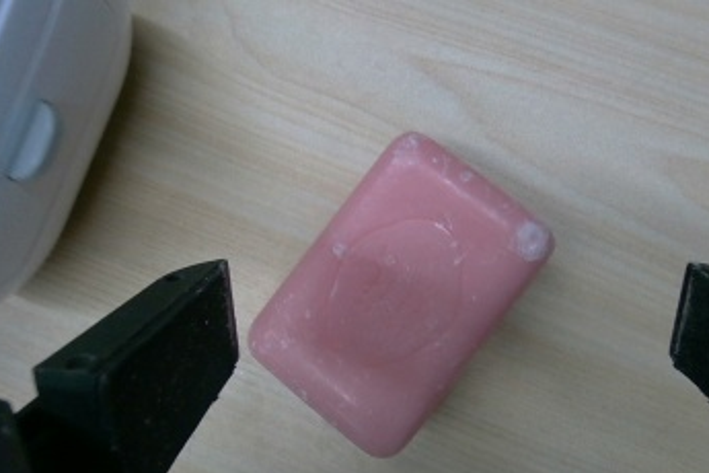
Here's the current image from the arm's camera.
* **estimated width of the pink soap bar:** 49 mm
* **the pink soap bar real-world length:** 74 mm
